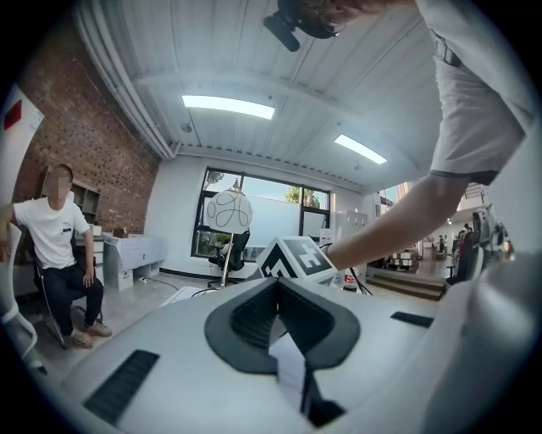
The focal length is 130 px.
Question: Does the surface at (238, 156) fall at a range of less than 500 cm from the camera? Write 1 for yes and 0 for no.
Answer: 1

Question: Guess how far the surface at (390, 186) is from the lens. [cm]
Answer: 276.7 cm.

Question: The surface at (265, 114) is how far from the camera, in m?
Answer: 1.356 m.

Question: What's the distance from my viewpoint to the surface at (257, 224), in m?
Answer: 3.087 m.

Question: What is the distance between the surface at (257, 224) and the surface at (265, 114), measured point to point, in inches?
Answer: 90.0 in.

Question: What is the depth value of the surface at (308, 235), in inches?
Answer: 133.2 in.

